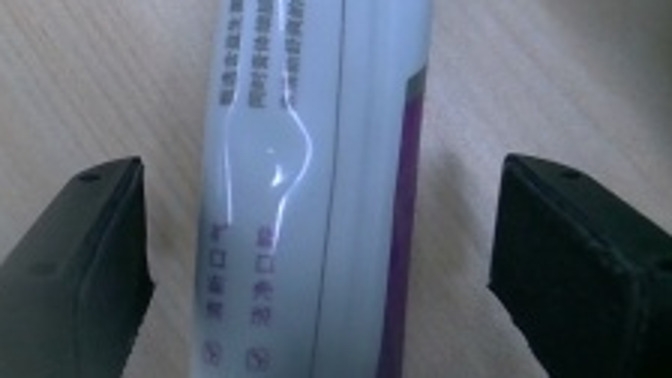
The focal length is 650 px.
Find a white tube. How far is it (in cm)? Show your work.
Pixel: (313, 103)
Edge pixels: (206, 154), (415, 173)
Apparent size = √((415 - 206)² + (173 - 154)²) = 210 px
Actual size ≈ 3.1 cm
Distance from the camera = focal length × actual size / apparent size = 650 × 3.1 / 210 = 9.6 cm
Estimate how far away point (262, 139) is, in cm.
8.8
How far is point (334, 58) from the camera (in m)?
0.088
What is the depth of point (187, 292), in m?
0.118
